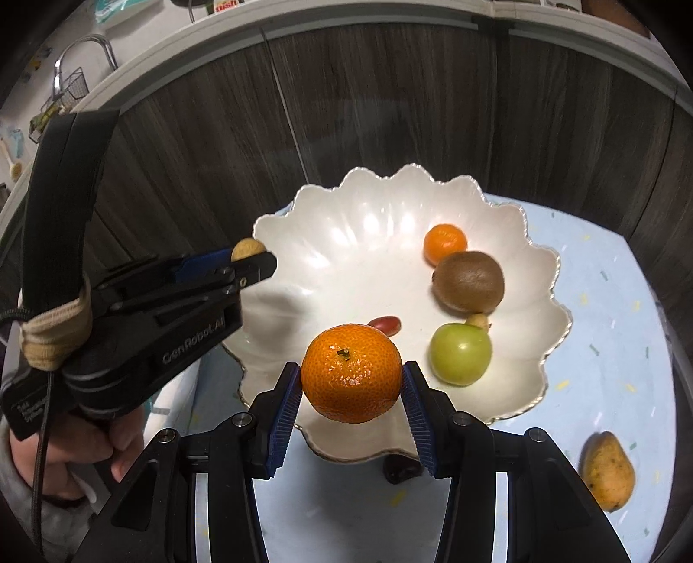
### Which would a lidar pulse from the camera bounce back from later: the kiwi or the large orange @ (352, 373)?
the kiwi

### Which of the kiwi or the large orange @ (352, 373) sits with a smaller gap to the image's upper border?
the kiwi

### Keeping the kiwi visible while masking the large orange @ (352, 373), from which side of the image should a card slide in: right or left?
left

### When passing the large orange @ (352, 373) over to the kiwi, does the object travel leftward in the photo?
no

### Towing the large orange @ (352, 373) and the kiwi away from the lens together, is the kiwi the trailing one?
no

### If the image were displayed upside down on a monitor, which of the kiwi or the large orange @ (352, 373) would a viewer see further down the screen?
the kiwi

